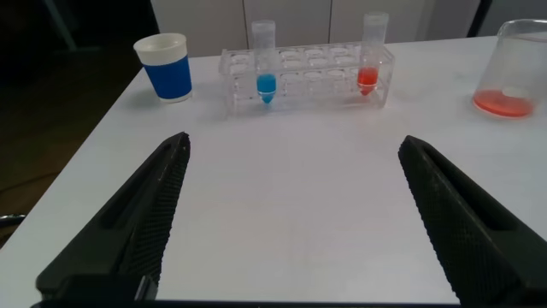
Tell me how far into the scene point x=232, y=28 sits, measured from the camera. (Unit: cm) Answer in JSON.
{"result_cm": 128.4}
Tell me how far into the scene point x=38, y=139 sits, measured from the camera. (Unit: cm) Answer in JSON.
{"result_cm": 181.3}
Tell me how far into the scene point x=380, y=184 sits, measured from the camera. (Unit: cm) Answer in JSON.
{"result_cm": 29.5}
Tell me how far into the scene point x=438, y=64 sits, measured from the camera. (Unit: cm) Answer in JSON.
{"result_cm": 50.1}
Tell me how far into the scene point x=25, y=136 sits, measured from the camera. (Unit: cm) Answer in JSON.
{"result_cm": 185.0}
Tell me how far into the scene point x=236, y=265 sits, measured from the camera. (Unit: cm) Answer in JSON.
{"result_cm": 23.6}
